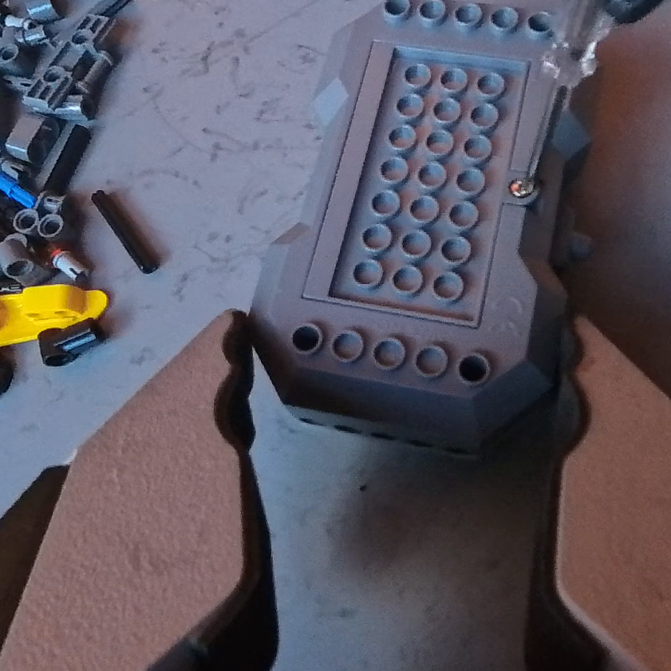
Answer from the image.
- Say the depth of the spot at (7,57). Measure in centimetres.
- about 22.4 cm
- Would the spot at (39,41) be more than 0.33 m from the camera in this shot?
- no
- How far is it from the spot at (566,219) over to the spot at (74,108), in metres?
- about 0.150 m
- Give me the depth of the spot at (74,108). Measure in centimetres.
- about 20.8 cm
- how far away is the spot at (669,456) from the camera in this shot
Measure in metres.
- about 0.086 m
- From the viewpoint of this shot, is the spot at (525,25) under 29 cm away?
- yes
